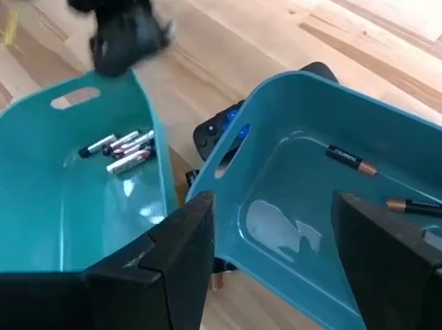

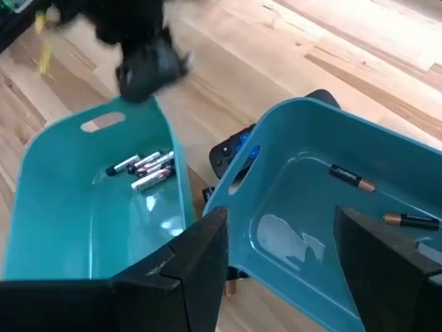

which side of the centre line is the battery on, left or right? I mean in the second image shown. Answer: right
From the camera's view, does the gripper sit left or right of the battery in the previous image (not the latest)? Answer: left
